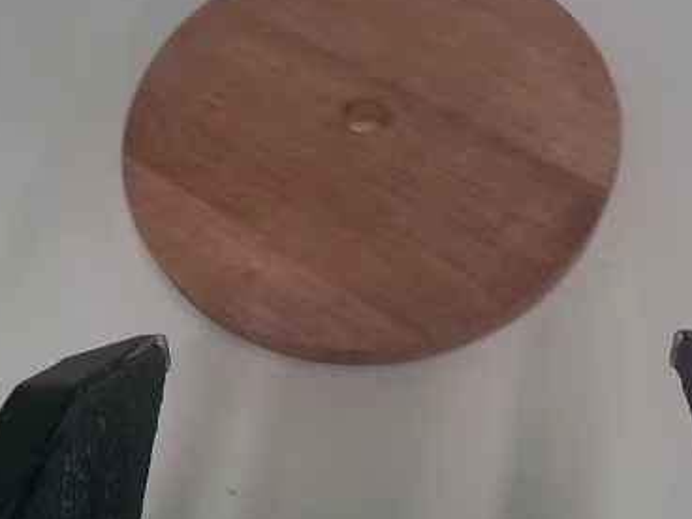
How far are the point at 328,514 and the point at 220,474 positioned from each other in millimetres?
30

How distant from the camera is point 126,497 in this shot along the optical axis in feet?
0.28

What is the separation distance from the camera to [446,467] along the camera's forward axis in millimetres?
183

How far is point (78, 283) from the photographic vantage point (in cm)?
22.3

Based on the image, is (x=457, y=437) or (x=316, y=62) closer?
(x=457, y=437)

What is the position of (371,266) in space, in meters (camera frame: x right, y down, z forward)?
(0.007, 0.002, 0.196)

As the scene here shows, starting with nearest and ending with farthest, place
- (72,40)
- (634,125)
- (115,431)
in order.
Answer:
(115,431) < (634,125) < (72,40)

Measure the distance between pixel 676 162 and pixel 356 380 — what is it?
0.11m

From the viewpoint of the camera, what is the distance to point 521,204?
202mm

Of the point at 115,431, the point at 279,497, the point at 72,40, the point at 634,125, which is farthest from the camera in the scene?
the point at 72,40

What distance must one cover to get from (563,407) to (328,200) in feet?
0.27

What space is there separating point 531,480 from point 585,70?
12.2 cm

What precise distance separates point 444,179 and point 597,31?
0.08m

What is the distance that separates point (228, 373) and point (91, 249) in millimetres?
62

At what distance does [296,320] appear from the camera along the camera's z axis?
0.19 meters

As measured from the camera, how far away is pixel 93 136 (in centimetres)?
24.9

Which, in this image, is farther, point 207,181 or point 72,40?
point 72,40

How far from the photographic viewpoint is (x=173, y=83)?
0.23 m

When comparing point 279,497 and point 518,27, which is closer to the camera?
point 279,497

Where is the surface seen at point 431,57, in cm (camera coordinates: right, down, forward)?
(2.6, -6.2, 22.8)

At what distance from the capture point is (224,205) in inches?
8.22

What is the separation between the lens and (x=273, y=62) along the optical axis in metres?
0.23

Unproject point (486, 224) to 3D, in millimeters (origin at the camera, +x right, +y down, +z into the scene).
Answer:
(38, -9, 200)
